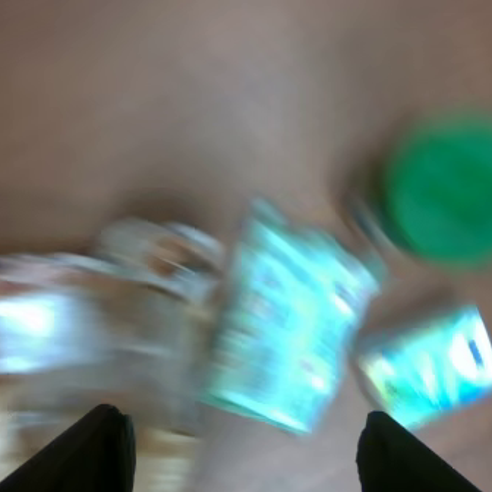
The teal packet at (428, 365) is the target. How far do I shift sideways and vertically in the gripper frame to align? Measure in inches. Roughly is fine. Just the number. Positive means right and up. [4, -4]
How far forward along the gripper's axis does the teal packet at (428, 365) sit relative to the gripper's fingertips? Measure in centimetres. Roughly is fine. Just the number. 15
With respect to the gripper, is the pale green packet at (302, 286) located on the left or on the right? right
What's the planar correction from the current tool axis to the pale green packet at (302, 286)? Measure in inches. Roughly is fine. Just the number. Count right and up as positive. [1, -2]
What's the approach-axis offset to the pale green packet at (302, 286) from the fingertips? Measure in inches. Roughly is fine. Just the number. 6
